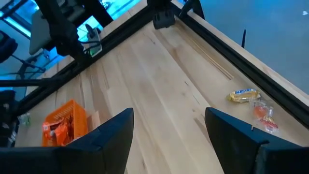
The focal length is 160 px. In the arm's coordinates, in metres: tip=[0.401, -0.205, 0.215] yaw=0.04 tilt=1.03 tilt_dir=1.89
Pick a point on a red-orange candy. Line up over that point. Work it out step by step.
Red-orange candy: at (263, 115)
Where the gripper would land: (216, 163)
Error right in the image ≈ 0.094 m
Error up in the image ≈ 0.067 m
Image right, in the arm's axes = (cos(yaw), sin(yaw)) = (cos(0.04), sin(0.04)) = (0.999, 0.040)
Image up, in the arm's axes = (-sin(yaw), cos(yaw)) = (-0.040, 0.999)
Move = error right × image right + error up × image up = 0.094 × (0.999, 0.040) + 0.067 × (-0.040, 0.999) = (0.091, 0.071) m
New position = tip + move = (0.401, -0.205) + (0.091, 0.071) = (0.492, -0.134) m
Distance to move = √(0.091² + 0.071²) = 0.115 m
Lined up already (within 0.02 m)? 0.115 ≥ 0.02, so no
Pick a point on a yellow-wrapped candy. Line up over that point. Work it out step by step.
Yellow-wrapped candy: at (244, 95)
Where the gripper would land: (216, 163)
Error right in the image ≈ 0.077 m
Error up in the image ≈ 0.112 m
Image right, in the arm's axes = (cos(yaw), sin(yaw)) = (cos(0.04), sin(0.04)) = (0.999, 0.040)
Image up, in the arm's axes = (-sin(yaw), cos(yaw)) = (-0.040, 0.999)
Move = error right × image right + error up × image up = 0.077 × (0.999, 0.040) + 0.112 × (-0.040, 0.999) = (0.072, 0.115) m
New position = tip + move = (0.401, -0.205) + (0.072, 0.115) = (0.473, -0.090) m
Distance to move = √(0.072² + 0.115²) = 0.136 m
Lined up already (within 0.02 m)? 0.136 ≥ 0.02, so no
